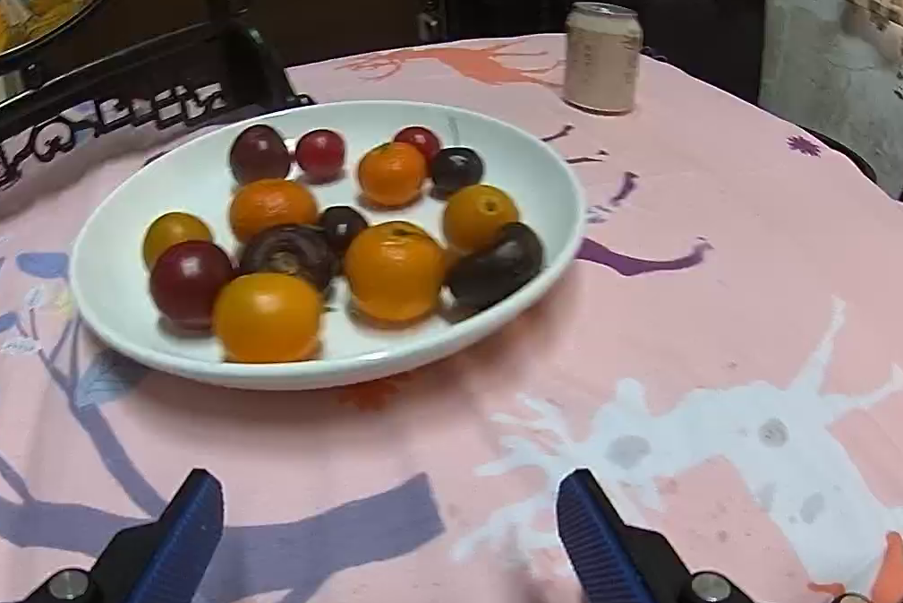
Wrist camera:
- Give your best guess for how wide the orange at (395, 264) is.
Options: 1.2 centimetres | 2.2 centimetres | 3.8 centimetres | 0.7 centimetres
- 3.8 centimetres
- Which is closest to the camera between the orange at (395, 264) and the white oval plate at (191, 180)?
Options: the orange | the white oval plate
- the orange
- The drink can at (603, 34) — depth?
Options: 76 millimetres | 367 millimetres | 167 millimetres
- 367 millimetres
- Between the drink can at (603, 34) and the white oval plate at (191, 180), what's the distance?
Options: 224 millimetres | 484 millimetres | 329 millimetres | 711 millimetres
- 329 millimetres
